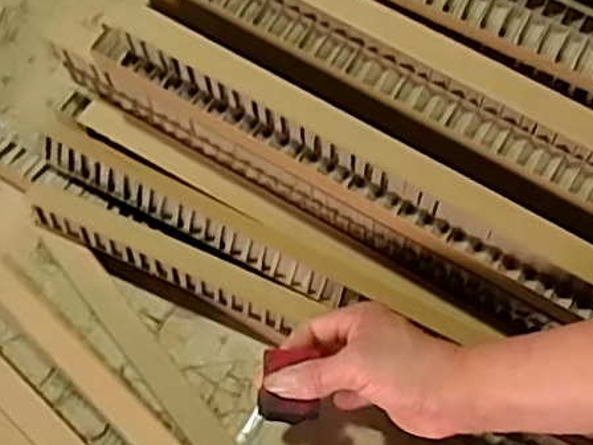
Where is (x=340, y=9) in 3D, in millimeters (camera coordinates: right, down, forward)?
(31, -142, 522)

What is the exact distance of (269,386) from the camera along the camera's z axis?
18.87 inches

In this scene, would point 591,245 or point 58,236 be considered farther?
point 58,236

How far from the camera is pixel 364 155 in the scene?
19.86 inches

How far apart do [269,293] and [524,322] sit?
0.19 metres

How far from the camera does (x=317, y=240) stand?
0.58 meters

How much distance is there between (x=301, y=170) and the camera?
537mm

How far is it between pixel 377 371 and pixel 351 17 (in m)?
0.24

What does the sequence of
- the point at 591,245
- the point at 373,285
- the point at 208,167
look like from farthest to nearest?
1. the point at 208,167
2. the point at 373,285
3. the point at 591,245

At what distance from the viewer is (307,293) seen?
0.57m

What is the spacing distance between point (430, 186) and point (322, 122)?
0.09 meters

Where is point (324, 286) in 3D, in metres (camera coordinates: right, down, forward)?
(0.022, 0.048, 0.567)

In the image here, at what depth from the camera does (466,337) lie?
21.03 inches

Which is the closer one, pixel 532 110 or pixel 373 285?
pixel 532 110

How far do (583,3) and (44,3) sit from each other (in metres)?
0.49

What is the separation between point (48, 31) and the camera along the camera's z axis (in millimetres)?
606

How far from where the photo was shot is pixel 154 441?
531 mm

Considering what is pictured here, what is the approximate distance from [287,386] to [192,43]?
0.801 feet

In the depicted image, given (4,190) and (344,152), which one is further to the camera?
(4,190)

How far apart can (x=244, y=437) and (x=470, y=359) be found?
0.21m

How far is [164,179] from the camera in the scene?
0.60 meters

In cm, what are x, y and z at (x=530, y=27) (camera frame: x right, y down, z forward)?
(15.0, -12.5, 48.6)

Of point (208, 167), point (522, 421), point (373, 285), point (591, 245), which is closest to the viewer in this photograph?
point (522, 421)
